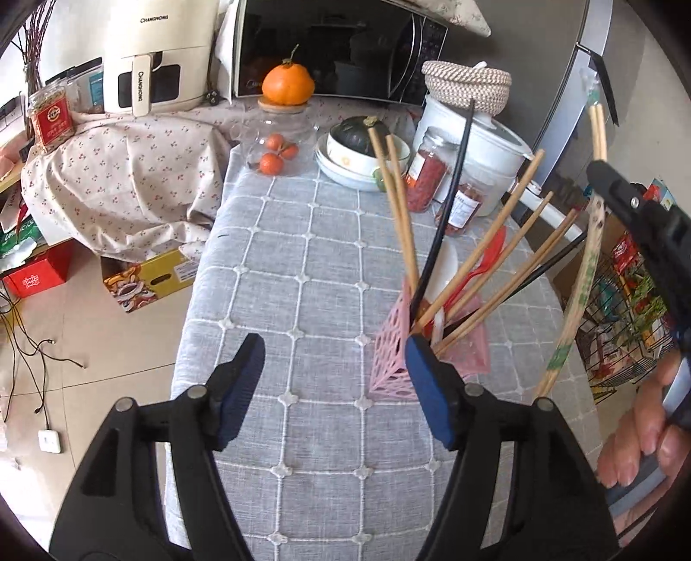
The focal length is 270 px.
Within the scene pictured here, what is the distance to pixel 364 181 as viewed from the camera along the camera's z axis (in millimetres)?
405

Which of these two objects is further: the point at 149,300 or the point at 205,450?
the point at 149,300

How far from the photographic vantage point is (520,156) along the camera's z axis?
13.39 inches

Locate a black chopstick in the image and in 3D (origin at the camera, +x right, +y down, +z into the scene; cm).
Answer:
(448, 203), at (7.5, -4.4, 15.8)

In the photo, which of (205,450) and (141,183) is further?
(141,183)

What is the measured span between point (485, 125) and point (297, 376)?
50.0cm

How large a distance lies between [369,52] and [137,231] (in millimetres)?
609

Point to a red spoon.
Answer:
(484, 263)

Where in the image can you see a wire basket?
(626,337)

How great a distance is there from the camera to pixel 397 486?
6.98 inches

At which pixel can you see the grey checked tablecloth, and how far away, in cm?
(311, 267), 32.0 cm

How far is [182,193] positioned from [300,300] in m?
0.385

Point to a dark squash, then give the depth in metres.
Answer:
[358, 133], 0.393 metres

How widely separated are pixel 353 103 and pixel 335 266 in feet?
1.398

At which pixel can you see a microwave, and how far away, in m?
[336, 47], 0.367 m

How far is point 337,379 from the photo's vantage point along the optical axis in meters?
0.241

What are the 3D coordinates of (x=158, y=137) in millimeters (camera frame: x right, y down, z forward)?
(-318, -243, 358)

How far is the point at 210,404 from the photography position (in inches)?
2.67

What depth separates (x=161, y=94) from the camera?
32.9cm

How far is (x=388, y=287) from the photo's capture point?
0.324m

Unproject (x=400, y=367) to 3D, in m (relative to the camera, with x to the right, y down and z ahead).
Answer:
(0.049, 0.070, 0.181)

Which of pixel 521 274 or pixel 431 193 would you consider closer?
pixel 521 274

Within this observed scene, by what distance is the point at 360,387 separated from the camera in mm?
240
